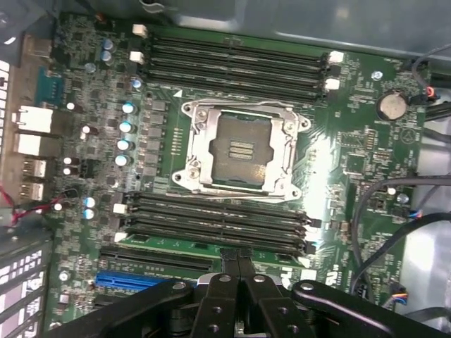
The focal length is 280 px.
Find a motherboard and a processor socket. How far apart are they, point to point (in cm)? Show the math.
Motherboard: pixel (204, 142), depth ≈ 21.5 cm
Processor socket: pixel (242, 144), depth ≈ 21.9 cm
Offset in the image plane ≈ 2.9 cm
Depth offset = 21.9 − 21.5 = 0.4 cm
Total distance = √(offset in the image plane² + depth offset²) = √(2.9² + 0.4²) = 2.9 cm
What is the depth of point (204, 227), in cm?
22.1
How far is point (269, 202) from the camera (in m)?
0.222
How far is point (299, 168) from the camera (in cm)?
22.2
